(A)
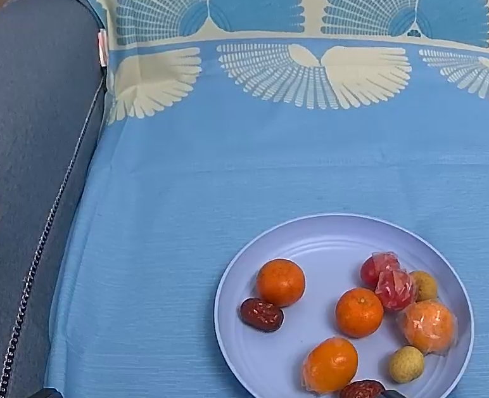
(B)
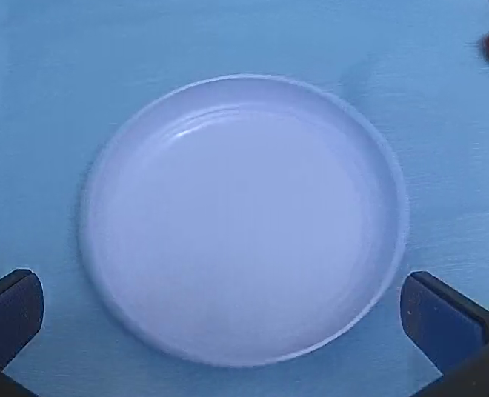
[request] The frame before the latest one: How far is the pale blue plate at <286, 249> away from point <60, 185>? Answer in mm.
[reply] 237 mm
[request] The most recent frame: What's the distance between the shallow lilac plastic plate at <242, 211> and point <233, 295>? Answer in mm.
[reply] 57 mm
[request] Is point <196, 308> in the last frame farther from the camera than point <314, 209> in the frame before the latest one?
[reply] no
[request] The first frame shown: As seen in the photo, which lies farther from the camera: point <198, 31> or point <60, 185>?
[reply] point <198, 31>
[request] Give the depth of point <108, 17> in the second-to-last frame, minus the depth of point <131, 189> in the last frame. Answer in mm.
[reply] 263 mm
